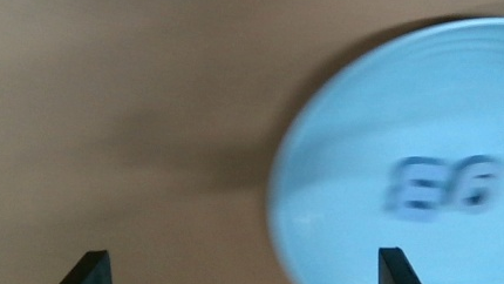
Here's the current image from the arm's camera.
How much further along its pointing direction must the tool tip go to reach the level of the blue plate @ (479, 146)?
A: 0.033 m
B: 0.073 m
B: 0.073 m
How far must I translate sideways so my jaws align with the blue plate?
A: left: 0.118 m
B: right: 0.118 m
B: right: 0.118 m
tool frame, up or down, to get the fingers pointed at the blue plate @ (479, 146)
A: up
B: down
A: up
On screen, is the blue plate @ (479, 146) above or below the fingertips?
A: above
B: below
A: above
